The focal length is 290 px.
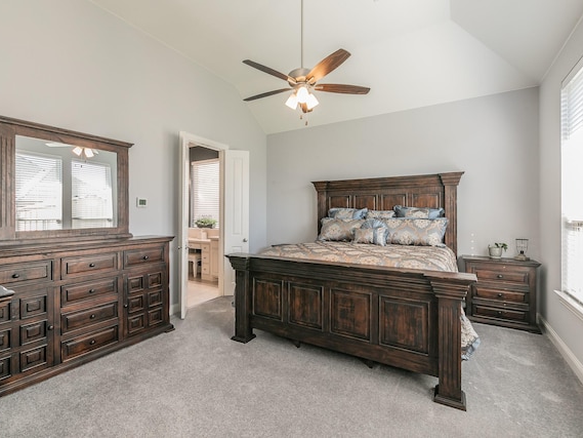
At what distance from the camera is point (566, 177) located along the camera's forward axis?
2.90 m

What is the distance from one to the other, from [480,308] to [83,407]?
404 centimetres

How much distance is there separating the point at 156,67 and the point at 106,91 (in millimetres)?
795

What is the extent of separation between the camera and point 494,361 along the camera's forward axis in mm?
2654

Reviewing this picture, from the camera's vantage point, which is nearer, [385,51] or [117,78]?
[117,78]

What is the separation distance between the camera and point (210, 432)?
173cm

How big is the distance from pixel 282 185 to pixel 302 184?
43 centimetres

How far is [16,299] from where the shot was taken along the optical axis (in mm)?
2122

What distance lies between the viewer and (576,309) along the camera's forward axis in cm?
249

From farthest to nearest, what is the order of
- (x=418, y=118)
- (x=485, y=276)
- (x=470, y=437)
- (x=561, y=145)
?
1. (x=418, y=118)
2. (x=485, y=276)
3. (x=561, y=145)
4. (x=470, y=437)

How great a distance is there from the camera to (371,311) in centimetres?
242

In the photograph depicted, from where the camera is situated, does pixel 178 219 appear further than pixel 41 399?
Yes

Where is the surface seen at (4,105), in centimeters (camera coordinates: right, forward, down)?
(-244, 241, -97)

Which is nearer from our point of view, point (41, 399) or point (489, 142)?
point (41, 399)

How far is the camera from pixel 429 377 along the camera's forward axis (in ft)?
7.83

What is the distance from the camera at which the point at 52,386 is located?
2.15 metres

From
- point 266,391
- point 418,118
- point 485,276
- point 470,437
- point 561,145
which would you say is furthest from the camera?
point 418,118

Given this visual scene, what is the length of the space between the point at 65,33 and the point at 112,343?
3.03 m

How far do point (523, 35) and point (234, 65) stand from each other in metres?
3.40

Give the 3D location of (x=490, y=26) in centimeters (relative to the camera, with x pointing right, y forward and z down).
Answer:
(202, 308, -197)

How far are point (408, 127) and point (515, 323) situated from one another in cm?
289

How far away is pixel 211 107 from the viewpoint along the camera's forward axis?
4.45 meters

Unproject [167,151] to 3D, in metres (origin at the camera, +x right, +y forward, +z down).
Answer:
(-1.64, 3.81, -0.89)
